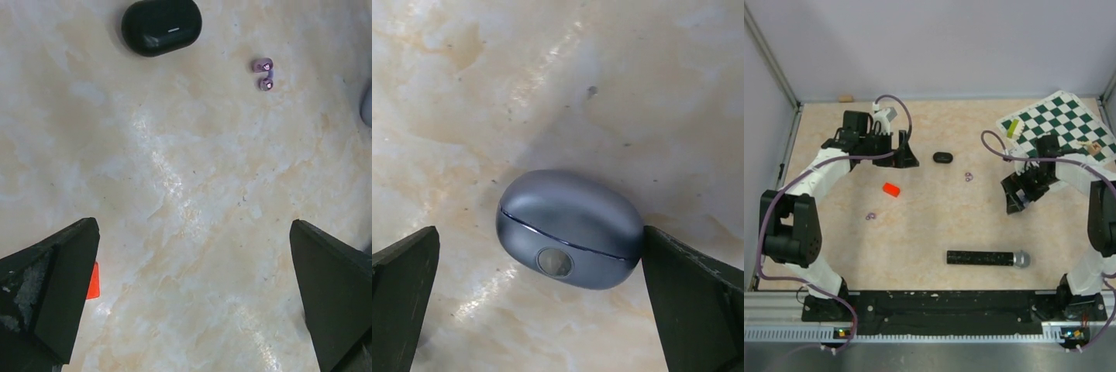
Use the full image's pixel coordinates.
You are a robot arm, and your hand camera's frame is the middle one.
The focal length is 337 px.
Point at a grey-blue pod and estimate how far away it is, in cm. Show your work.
Pixel: (569, 229)
Edges: (500, 198), (640, 258)
Apparent span = √((640 − 500)² + (258 − 198)²) = 152 px
True span ≈ 6.2 cm
Distance from the camera = focal length × true span / apparent span = 337 × 6.2 / 152 = 13.7 cm
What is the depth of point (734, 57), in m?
0.115
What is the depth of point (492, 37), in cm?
13.6
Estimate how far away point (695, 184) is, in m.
0.137
